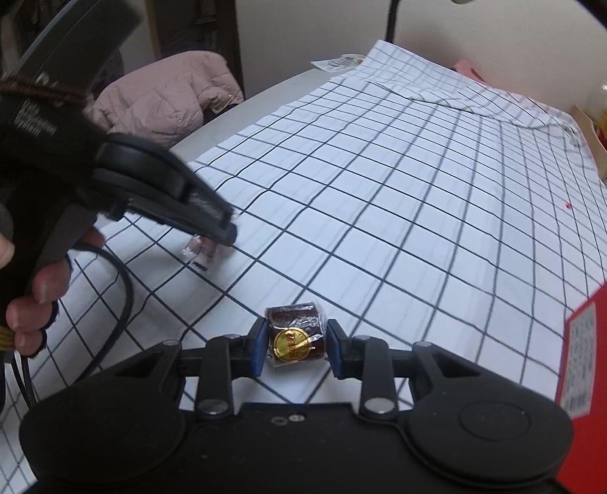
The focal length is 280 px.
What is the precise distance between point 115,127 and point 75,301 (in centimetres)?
76.0

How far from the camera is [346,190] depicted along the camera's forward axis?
0.279 meters

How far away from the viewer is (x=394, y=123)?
384 millimetres

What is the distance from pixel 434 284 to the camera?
20.8cm

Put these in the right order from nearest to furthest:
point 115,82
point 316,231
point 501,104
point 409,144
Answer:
point 316,231 < point 409,144 < point 501,104 < point 115,82

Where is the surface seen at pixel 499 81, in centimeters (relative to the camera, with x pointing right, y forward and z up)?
(62.9, 58.3, 55.5)

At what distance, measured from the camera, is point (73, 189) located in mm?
82

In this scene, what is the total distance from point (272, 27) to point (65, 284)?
3.676 ft

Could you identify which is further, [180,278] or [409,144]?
[409,144]

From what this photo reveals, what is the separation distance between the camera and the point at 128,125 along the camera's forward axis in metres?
0.680

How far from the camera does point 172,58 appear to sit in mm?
716

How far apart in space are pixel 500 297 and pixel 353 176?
0.193m

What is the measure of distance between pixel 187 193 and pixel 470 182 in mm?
327

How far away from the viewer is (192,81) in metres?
0.754

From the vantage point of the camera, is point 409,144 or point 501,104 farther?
point 501,104

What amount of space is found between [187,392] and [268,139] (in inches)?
12.26

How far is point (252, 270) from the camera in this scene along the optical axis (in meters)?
0.220

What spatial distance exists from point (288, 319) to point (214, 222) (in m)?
0.059

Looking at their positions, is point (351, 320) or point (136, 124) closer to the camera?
point (351, 320)

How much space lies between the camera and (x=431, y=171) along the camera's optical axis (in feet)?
0.999

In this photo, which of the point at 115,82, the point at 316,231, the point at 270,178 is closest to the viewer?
the point at 316,231

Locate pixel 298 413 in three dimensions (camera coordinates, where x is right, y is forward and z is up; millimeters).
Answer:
(0, 56, -34)

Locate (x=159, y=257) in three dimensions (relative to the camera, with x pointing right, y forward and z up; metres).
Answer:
(-0.123, 0.230, 0.002)
